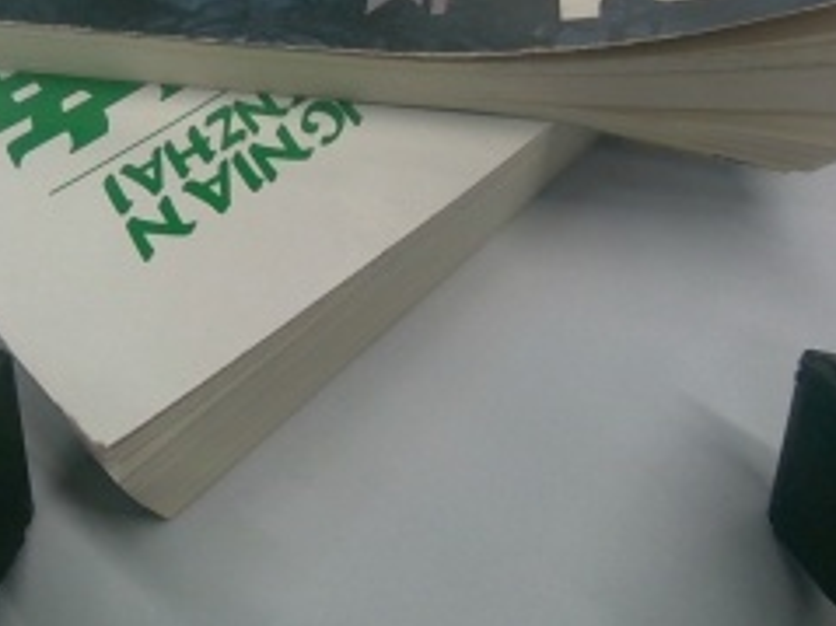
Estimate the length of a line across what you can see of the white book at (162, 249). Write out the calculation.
Real span ≈ 5.3 cm
Edge pixels: (140, 500), (177, 89)
Span in the image = √((177 − 140)² + (500 − 89)²) = 413 px
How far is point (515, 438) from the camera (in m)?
0.100
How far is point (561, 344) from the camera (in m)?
0.106
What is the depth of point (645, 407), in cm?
10.2
